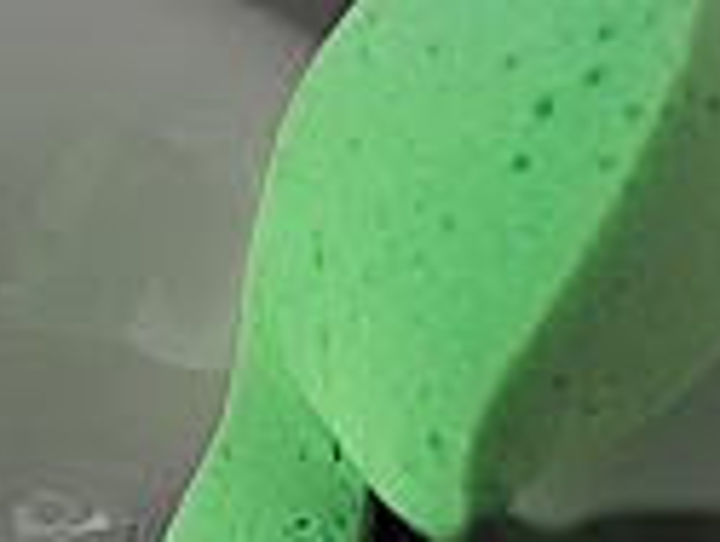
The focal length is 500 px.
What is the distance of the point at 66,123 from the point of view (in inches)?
8.96

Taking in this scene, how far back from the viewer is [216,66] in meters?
0.257

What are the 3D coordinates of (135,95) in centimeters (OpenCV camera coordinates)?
(-11.0, -8.6, 24.2)

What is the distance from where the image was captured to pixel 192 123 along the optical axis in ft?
0.819

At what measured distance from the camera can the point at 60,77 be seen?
0.227m

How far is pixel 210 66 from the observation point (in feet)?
0.841

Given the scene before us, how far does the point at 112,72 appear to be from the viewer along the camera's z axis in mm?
237

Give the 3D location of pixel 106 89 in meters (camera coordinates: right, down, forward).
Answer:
(-0.122, -0.088, 0.236)

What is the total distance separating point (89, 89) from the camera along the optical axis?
0.766ft

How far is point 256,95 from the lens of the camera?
0.861 feet

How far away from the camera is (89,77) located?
233mm
